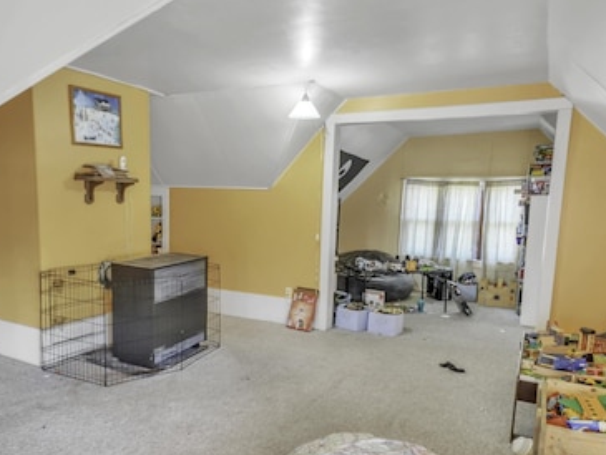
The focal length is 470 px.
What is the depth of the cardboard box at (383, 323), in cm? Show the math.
Edge pixels: (367, 323), (404, 323)
Physical size ≈ 38.7 cm
Apparent size = 404 - 367 = 37 px
Depth = focal length * physical size / apparent size = 470 * 38.7 / 37 = 491.6 cm
